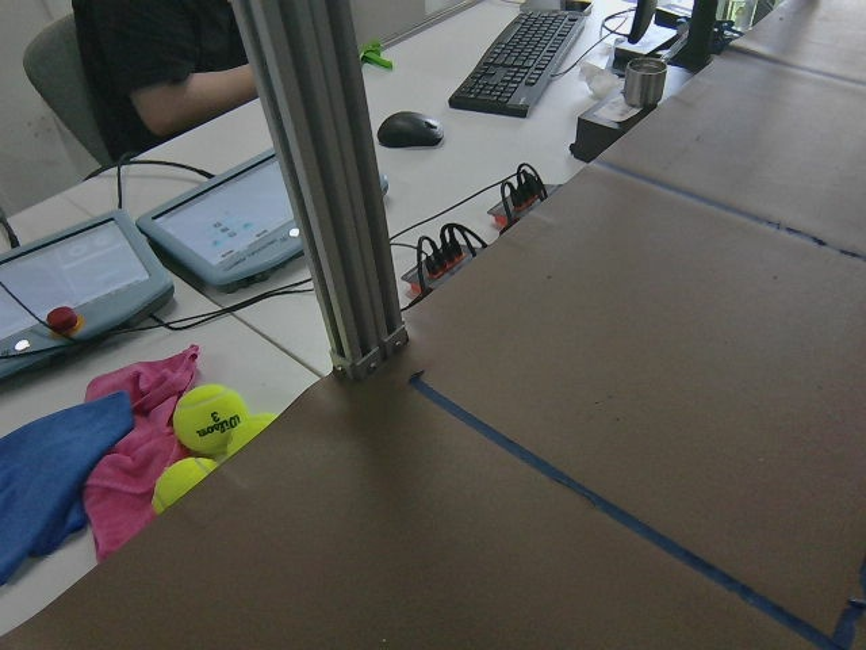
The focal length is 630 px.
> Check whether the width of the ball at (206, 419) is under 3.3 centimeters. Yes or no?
no
